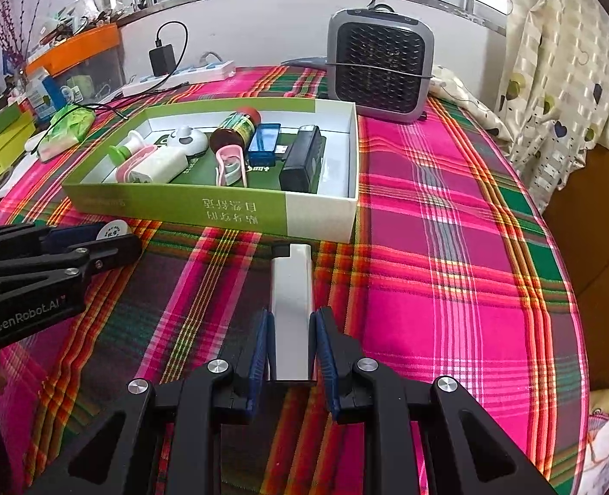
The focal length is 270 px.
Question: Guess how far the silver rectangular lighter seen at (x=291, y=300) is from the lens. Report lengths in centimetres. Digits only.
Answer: 12.4

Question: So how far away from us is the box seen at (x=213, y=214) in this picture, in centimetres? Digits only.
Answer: 15.3

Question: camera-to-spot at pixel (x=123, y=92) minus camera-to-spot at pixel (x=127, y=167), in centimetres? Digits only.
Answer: 20.8

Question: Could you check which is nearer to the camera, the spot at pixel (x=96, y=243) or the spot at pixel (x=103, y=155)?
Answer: spot at pixel (x=96, y=243)

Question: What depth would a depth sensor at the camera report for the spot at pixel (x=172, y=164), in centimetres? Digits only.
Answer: 18.7

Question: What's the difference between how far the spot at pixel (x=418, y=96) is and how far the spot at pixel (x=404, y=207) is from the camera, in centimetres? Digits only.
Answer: 5.6

